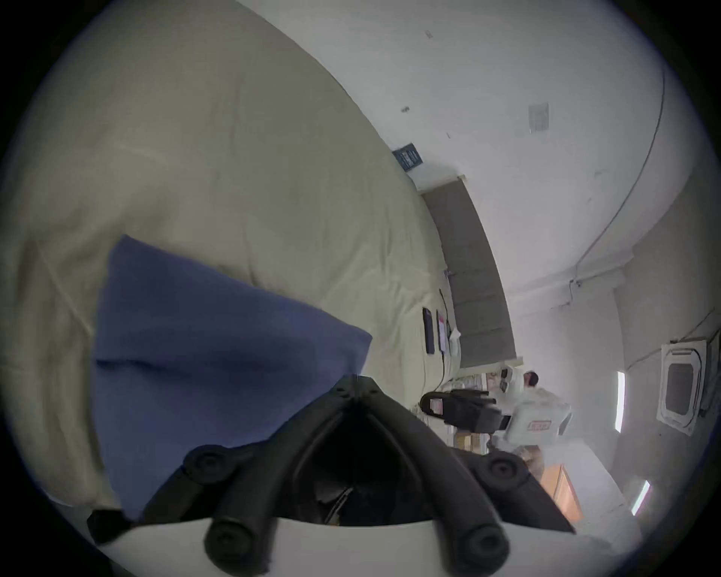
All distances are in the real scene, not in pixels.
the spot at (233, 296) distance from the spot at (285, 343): 63 mm
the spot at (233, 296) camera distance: 148 mm
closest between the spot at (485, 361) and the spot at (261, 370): the spot at (261, 370)
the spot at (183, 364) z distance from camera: 104 mm
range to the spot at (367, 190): 474 mm
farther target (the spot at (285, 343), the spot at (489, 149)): the spot at (489, 149)
